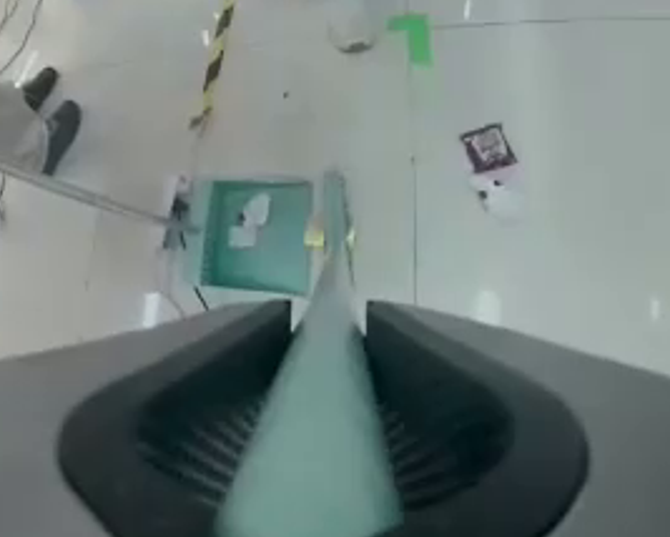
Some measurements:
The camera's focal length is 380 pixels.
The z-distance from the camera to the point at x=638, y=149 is 64.7 centimetres.
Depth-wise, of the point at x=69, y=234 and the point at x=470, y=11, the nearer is the point at x=470, y=11.
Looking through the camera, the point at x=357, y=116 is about 78.5 centimetres away.
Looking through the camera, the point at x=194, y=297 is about 84.6 centimetres away.
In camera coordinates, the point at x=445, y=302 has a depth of 73.1 centimetres.
